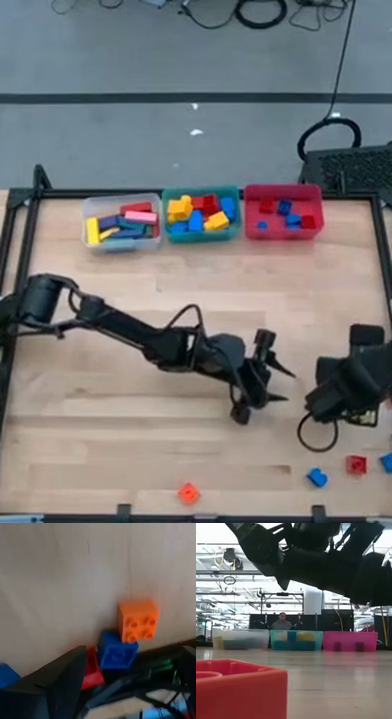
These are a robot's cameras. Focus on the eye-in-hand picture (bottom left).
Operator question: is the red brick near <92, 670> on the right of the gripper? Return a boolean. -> False
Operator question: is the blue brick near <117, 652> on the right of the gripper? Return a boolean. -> False
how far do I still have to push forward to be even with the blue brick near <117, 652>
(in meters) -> 0.049 meters.
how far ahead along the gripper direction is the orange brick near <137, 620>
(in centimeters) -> 4.3 centimeters.
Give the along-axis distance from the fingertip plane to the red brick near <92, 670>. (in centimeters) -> 4.2 centimeters.
